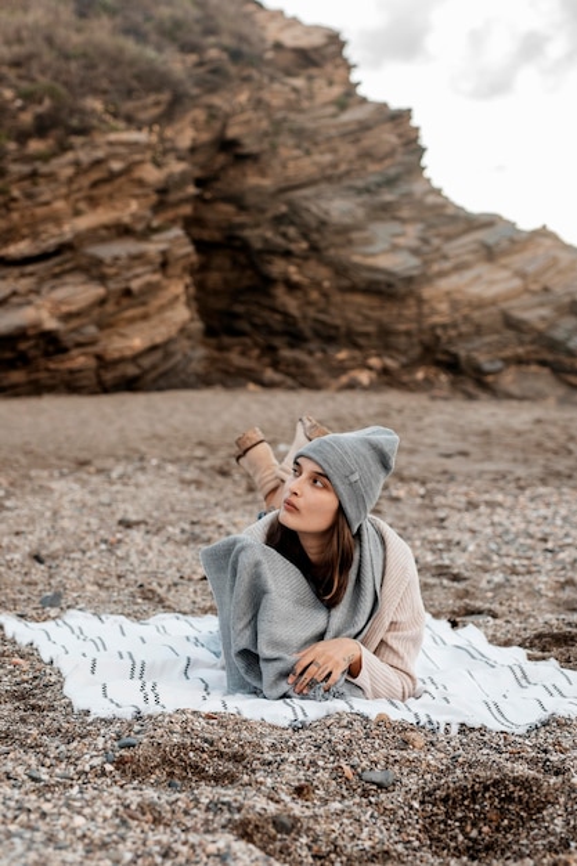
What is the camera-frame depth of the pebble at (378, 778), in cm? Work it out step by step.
Edges: (361, 779), (395, 778)
Physical size parallel to the image plane ≈ 11.6 cm
Apparent size = √((395 - 361)² + (779 - 778)²) = 34 px
Focal length ≈ 900 px
Distance from the camera = focal length × physical size / apparent size = 900 × 11.6 / 34 = 307.1 cm
